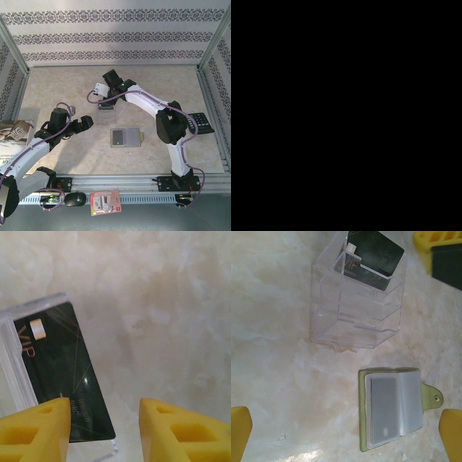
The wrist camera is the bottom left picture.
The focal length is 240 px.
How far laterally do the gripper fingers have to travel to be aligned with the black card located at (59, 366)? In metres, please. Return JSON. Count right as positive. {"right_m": -0.027}
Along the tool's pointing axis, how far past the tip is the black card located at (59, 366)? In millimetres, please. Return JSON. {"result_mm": 44}
